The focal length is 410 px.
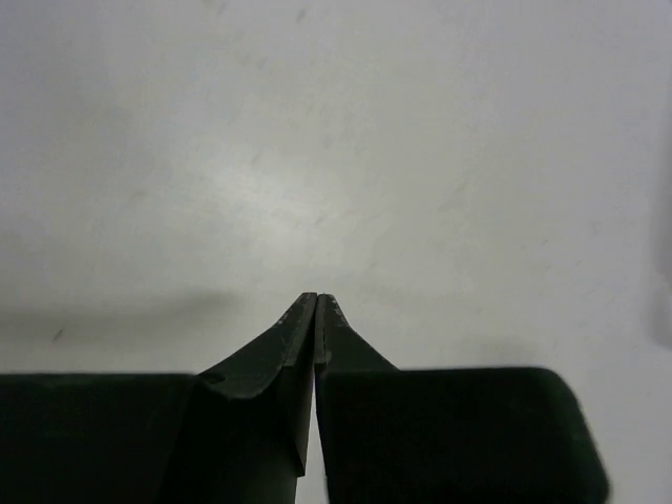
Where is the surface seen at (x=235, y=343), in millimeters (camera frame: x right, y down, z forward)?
(-44, 41, 196)

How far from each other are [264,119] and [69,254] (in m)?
0.104

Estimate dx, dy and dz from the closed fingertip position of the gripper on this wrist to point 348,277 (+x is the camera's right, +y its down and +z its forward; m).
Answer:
(0.016, -0.006, 0.079)

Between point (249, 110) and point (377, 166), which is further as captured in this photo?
point (377, 166)

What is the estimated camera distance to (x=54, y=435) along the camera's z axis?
0.101 feet

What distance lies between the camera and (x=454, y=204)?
10.57 inches

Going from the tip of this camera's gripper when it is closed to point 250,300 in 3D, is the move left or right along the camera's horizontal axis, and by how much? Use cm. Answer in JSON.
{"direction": "left", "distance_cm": 3.3}

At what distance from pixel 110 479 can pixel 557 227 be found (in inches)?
14.49

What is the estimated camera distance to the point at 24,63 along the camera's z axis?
5.83 inches

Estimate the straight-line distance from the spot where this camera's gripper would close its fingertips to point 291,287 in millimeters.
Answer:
62

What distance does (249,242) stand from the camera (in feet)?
0.645

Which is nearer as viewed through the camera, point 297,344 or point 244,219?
point 297,344

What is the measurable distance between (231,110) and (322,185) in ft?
0.191

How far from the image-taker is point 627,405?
1.386 ft

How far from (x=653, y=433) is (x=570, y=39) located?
0.435 m

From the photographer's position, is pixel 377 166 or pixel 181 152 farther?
pixel 377 166

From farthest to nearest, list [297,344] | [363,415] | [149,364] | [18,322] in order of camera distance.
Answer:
1. [149,364]
2. [18,322]
3. [297,344]
4. [363,415]

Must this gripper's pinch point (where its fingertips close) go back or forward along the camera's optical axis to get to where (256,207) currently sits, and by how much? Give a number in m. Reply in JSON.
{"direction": "forward", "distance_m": 0.048}

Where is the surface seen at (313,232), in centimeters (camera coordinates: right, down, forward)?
(-0.8, -1.3, 21.5)

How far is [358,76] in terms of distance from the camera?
22.4cm

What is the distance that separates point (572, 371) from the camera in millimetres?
361

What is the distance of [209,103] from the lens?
7.21 inches

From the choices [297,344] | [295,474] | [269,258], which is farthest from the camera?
[269,258]

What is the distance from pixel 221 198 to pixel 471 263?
7.00 inches

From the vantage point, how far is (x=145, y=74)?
0.555 feet

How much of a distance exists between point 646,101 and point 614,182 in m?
0.100

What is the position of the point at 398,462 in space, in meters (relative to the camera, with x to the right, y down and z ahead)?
(0.005, 0.015, 0.029)
